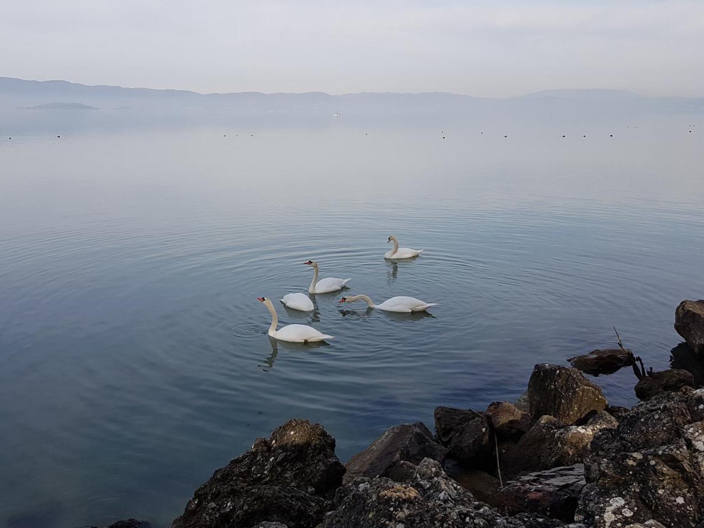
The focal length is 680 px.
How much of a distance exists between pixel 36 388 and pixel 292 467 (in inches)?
315

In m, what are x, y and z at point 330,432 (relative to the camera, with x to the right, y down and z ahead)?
(-0.42, 3.18, 12.83)

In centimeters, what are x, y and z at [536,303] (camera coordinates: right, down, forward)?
(536, 116, 2011)

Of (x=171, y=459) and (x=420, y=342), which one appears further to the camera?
(x=420, y=342)

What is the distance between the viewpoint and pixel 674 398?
6.92 meters

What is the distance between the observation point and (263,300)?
17380 millimetres

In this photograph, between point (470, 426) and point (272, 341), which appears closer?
point (470, 426)

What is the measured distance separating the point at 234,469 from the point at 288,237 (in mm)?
19158

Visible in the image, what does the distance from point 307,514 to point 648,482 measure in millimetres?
3990

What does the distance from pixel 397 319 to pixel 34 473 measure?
33.1 ft

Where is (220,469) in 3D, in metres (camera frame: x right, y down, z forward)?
(-1.76, 2.76, 9.10)

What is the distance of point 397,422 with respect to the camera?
519 inches

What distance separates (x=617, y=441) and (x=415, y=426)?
14.5ft

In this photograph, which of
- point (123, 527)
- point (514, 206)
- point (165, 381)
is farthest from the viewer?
point (514, 206)

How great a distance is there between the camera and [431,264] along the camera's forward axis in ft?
79.6

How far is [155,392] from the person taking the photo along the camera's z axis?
14327 mm

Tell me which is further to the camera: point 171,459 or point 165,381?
point 165,381

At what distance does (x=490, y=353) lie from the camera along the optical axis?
16.5m

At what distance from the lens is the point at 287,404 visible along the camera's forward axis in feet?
45.5

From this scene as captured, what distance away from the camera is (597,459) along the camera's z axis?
21.2 feet

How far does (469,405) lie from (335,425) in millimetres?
2864

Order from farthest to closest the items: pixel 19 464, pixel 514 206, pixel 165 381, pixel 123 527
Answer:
pixel 514 206 → pixel 165 381 → pixel 19 464 → pixel 123 527

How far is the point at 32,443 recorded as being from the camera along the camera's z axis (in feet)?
40.6
